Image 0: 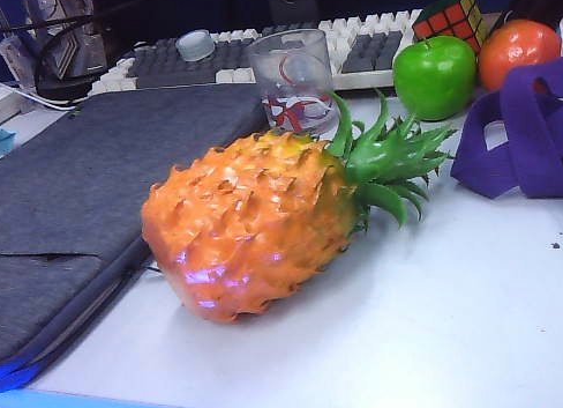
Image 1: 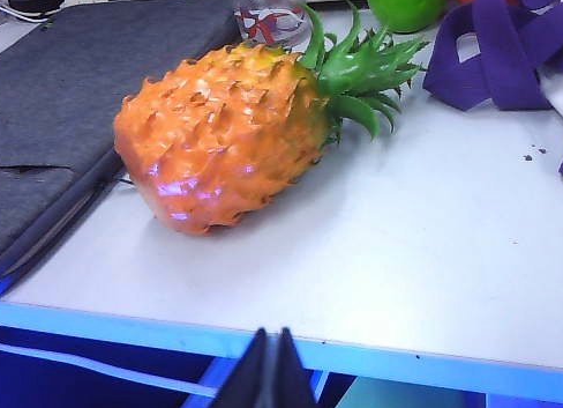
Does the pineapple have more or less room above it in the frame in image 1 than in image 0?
less
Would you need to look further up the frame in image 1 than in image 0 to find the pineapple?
yes
